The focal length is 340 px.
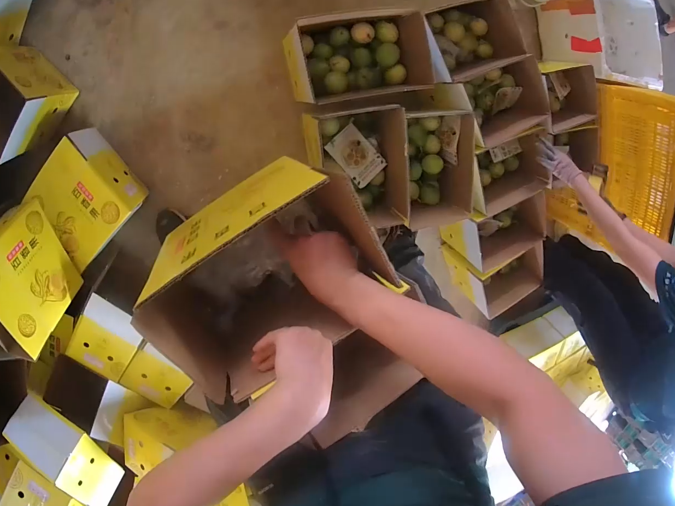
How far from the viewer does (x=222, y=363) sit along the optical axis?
45.6 cm

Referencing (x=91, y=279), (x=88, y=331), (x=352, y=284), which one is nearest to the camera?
(x=352, y=284)

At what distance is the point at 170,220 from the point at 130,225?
127 mm

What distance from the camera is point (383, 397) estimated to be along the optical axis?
0.54 metres

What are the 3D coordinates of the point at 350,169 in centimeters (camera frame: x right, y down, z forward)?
(3.2, -19.9, 78.7)

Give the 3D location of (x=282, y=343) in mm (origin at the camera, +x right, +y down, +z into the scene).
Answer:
(-61, 99, 355)

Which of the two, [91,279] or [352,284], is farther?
[91,279]

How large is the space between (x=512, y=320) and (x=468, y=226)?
2.145ft

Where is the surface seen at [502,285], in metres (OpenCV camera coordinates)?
(0.587, 0.112, 1.083)

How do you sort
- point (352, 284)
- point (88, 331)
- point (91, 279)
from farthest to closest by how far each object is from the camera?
1. point (91, 279)
2. point (88, 331)
3. point (352, 284)

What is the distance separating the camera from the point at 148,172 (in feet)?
2.61

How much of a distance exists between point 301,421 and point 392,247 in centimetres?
72.1

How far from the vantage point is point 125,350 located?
74.2 centimetres

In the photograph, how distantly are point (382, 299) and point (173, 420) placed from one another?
2.493 ft

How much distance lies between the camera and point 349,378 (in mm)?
610

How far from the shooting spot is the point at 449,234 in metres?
1.06

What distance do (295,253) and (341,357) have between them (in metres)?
0.31

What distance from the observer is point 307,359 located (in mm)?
339

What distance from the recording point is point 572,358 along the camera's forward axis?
130.1 cm

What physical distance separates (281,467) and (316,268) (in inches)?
12.35

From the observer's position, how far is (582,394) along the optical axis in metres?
1.25

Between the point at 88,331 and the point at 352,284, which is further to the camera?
the point at 88,331
